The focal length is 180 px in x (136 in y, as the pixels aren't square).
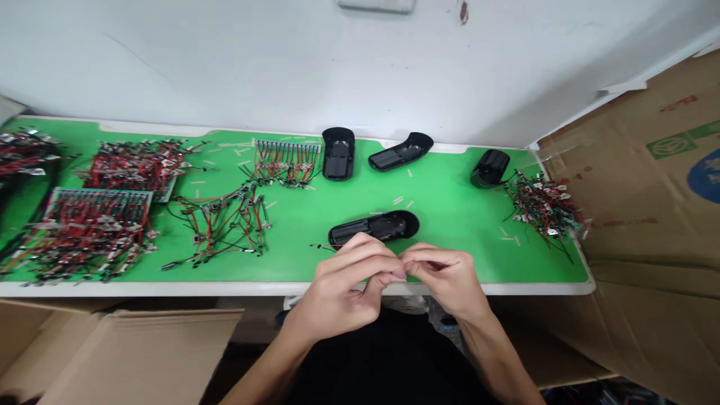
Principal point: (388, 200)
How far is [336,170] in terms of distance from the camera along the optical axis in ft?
1.045

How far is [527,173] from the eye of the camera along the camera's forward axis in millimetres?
382

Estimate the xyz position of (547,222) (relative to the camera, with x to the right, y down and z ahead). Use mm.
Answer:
(297, 54, 332)

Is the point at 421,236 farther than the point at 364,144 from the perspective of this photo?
No

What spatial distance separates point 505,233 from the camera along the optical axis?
1.078 feet

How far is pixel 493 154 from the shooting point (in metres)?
0.375

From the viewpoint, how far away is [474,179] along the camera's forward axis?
35.5 cm

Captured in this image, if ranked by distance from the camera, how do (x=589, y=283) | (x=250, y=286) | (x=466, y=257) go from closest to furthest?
(x=466, y=257)
(x=250, y=286)
(x=589, y=283)

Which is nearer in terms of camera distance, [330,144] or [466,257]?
[466,257]

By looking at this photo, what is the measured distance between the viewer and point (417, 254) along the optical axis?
198mm

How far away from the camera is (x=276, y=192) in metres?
0.321

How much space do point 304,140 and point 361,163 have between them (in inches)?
5.44

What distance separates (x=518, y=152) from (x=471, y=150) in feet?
0.382

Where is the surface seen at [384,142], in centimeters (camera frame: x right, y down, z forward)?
(-0.8, -17.3, 39.4)

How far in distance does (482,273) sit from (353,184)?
0.987 feet

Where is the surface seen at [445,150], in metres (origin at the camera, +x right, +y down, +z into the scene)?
(0.130, -0.153, 0.403)

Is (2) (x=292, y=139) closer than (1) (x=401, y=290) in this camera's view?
No

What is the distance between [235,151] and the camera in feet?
1.133

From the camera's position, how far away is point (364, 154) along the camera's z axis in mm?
374

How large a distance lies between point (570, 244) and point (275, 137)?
0.630 m

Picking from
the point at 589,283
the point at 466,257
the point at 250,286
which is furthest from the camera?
the point at 589,283

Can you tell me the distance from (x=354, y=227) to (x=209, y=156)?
33.3 centimetres

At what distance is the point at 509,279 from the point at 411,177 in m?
0.287
